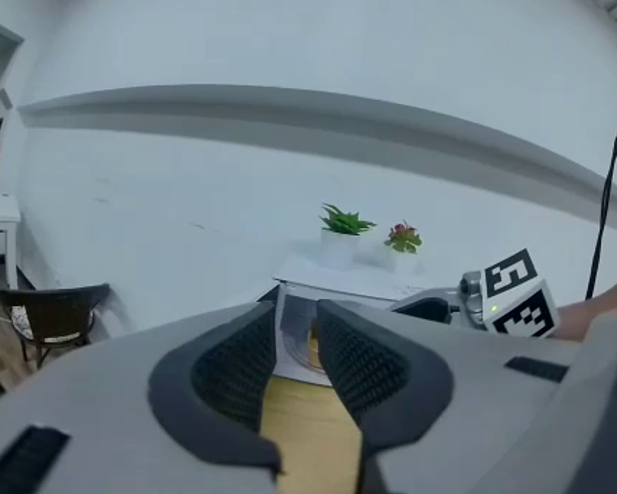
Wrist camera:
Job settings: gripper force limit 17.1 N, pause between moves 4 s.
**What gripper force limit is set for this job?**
17.1 N

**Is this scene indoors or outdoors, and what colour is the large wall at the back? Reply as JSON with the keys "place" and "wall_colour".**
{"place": "indoors", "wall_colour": "white"}

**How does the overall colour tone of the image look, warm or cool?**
Cool and slightly bluish

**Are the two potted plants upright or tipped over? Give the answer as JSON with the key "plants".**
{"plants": "upright"}

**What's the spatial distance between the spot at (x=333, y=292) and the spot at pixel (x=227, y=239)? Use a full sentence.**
A straight line from the spot at (x=333, y=292) to the spot at pixel (x=227, y=239) would be 0.500 meters long.

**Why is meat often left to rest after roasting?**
Resting lets the juices settle back through the meat so that fewer run out when it is cut.

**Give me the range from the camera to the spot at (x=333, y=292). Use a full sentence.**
The camera sees the spot at (x=333, y=292) at a depth of 0.440 meters.

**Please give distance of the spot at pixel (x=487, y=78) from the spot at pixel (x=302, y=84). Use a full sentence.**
The real-world distance between the spot at pixel (x=487, y=78) and the spot at pixel (x=302, y=84) is approximately 0.619 meters.

